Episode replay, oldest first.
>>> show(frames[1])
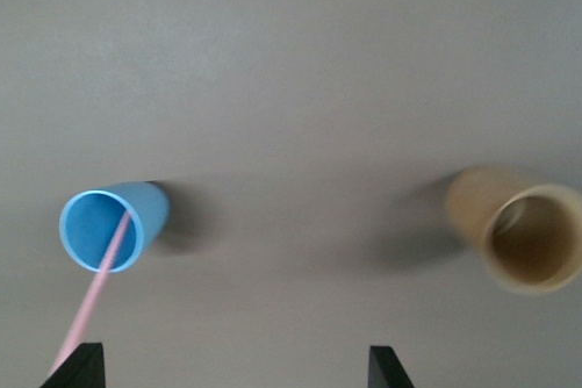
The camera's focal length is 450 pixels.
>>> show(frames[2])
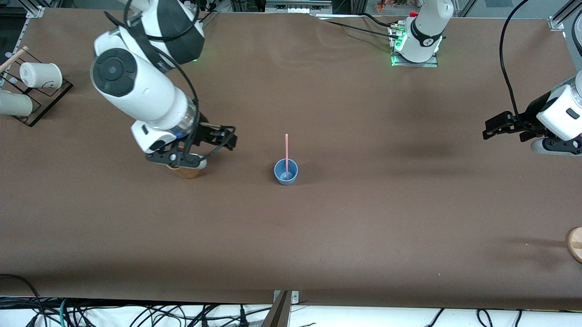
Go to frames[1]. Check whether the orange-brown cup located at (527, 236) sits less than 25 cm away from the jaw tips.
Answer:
No
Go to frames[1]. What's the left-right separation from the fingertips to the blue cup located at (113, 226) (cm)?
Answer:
Left by 15.8 cm
